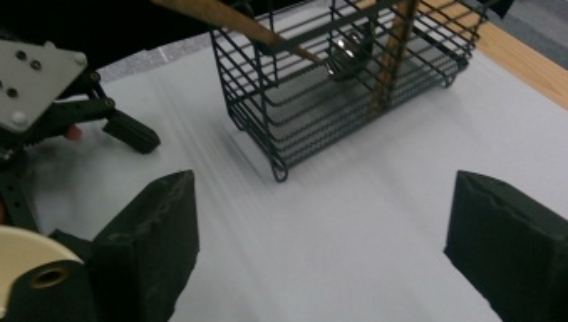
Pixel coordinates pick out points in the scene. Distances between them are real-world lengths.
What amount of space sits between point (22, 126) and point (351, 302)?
20.7cm

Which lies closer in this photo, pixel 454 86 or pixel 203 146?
pixel 203 146

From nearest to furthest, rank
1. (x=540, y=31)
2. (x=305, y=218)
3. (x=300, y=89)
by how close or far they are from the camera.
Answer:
(x=305, y=218) < (x=300, y=89) < (x=540, y=31)

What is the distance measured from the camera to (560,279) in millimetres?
64

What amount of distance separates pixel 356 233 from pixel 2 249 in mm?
200

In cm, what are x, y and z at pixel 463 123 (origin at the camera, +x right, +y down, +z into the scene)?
(15.8, -3.3, 31.7)

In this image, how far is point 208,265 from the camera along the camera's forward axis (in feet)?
0.808

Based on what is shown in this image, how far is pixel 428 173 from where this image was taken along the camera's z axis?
28.6cm

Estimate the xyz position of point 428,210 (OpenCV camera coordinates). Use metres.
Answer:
(0.107, 0.037, 0.267)

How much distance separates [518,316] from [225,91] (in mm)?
242

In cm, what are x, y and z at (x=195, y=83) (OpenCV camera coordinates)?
(-8.5, -7.5, 35.5)

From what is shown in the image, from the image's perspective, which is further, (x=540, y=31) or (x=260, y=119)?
(x=540, y=31)

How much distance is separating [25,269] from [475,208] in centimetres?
18.4

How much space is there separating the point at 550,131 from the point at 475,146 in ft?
0.237

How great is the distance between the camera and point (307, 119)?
0.320 meters

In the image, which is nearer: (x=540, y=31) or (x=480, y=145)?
(x=480, y=145)

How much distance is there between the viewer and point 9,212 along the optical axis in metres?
0.210

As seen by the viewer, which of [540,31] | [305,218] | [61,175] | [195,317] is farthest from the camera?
[540,31]

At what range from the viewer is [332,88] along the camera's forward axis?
13.49 inches

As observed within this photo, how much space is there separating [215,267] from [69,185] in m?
0.141

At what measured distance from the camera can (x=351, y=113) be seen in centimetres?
31.3

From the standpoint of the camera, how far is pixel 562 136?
0.305 metres

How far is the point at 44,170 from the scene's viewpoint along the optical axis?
0.298 m
